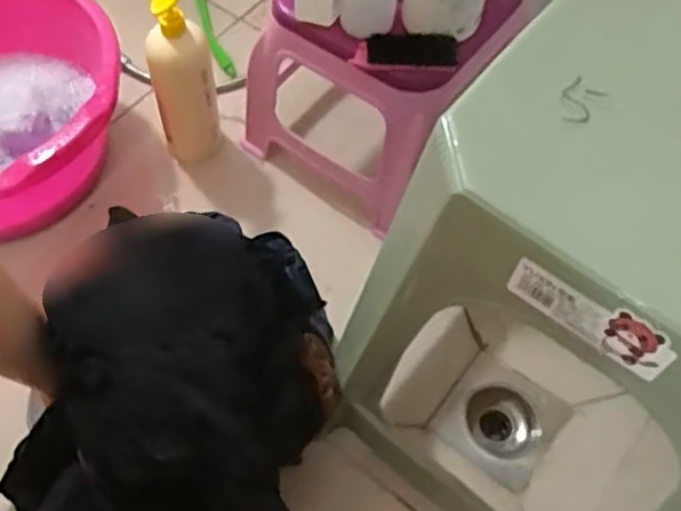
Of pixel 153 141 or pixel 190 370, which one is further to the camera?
pixel 153 141

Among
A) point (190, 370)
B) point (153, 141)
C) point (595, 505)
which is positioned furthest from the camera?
point (153, 141)

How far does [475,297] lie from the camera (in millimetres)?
476

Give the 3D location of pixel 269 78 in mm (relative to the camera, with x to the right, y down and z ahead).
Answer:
(-96, -232, 903)

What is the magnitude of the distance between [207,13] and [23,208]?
576 mm

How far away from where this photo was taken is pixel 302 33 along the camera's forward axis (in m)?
0.805

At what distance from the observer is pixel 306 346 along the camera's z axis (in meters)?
0.701

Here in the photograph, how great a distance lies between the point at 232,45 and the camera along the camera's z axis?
1.190m

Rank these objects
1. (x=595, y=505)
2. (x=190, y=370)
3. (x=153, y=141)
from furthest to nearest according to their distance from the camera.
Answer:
1. (x=153, y=141)
2. (x=595, y=505)
3. (x=190, y=370)

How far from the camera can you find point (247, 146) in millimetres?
1043

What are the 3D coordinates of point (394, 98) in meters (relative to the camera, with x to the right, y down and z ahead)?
(0.056, -0.176, 0.793)

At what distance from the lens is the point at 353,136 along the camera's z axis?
107.5 cm

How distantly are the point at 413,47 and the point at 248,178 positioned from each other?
348mm

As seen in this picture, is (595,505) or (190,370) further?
(595,505)

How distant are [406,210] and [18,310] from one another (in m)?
0.321

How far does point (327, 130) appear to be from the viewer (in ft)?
3.539

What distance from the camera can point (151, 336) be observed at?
2.023ft

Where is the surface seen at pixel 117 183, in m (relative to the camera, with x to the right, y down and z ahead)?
(-0.324, -0.106, 0.987)

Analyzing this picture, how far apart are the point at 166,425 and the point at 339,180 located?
44.3 centimetres

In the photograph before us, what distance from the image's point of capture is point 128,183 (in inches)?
39.06

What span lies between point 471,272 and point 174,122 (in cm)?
63.3

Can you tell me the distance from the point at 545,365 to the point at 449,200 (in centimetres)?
53.3
